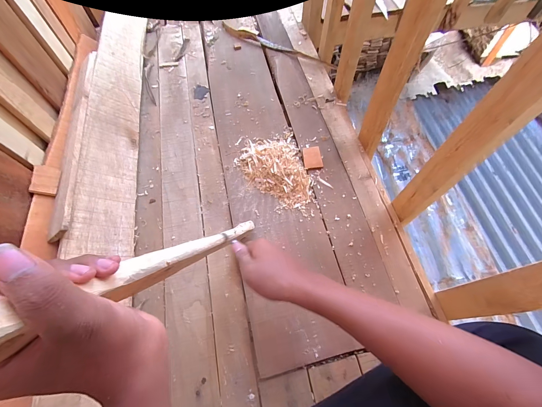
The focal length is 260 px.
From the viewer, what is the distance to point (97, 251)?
0.491m

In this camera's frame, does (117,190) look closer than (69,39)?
Yes

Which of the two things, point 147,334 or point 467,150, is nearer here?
point 147,334

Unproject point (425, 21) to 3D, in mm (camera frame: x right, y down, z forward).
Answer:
(247, -290, 411)

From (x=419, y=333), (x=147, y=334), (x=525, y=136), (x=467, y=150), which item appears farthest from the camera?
(x=525, y=136)

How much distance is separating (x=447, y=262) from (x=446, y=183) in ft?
2.464

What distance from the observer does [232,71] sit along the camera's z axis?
2.676ft

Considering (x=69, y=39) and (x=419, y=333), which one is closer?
(x=419, y=333)

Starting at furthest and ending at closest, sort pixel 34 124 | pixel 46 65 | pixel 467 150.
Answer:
pixel 46 65
pixel 34 124
pixel 467 150

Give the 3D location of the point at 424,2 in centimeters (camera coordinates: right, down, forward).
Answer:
(23.7, -30.9, 39.7)

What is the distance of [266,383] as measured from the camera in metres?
0.445

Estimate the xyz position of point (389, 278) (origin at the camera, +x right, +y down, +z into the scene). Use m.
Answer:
(0.240, 0.152, 0.524)

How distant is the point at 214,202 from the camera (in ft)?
1.987

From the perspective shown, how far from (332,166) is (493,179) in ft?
3.500

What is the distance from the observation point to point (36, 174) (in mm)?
504

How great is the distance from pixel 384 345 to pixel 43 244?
1.880 feet

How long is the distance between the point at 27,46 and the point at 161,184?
40.8 centimetres

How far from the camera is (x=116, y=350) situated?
0.539ft

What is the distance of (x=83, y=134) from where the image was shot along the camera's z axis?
0.580 metres

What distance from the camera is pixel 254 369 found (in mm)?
454

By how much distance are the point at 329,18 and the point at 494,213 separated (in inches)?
43.37

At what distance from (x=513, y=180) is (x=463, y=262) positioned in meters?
0.559

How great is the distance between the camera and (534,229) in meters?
1.157
